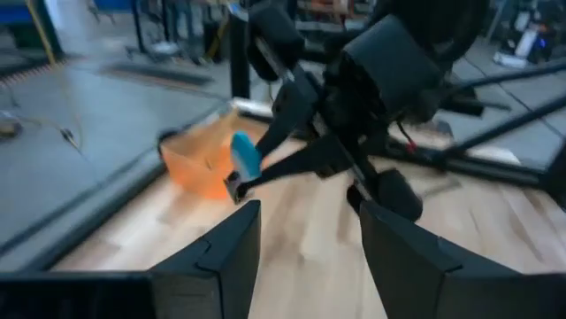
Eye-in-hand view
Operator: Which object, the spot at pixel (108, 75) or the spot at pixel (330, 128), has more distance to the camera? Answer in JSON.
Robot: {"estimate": "spot at pixel (108, 75)"}
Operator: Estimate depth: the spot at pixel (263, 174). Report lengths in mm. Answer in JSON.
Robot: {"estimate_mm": 199}
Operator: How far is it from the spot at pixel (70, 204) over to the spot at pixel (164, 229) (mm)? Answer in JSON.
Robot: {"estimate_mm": 1603}
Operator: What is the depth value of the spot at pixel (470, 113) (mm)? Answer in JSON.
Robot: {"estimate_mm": 884}
